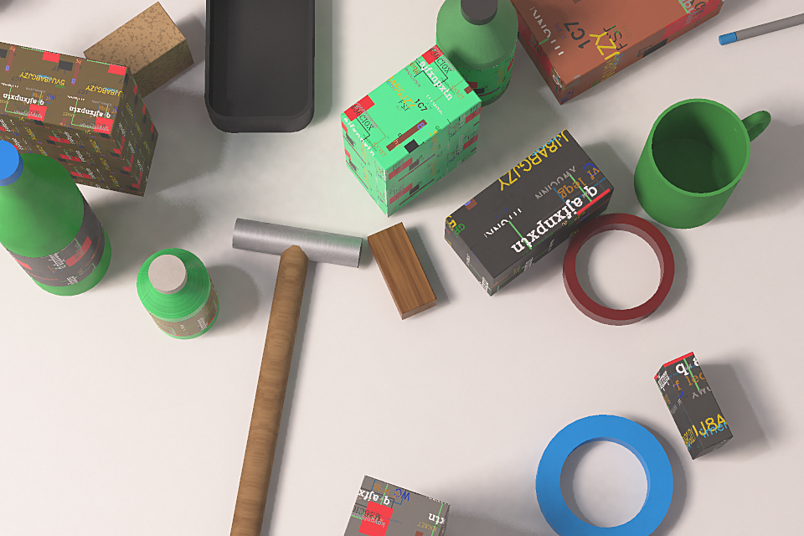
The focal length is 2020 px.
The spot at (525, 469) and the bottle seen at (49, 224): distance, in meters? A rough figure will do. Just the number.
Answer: 0.5
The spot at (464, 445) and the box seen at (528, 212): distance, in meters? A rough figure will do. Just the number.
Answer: 0.2
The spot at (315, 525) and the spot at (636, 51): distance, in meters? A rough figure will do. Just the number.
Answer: 0.5
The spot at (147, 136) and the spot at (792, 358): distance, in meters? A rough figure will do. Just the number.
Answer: 0.6
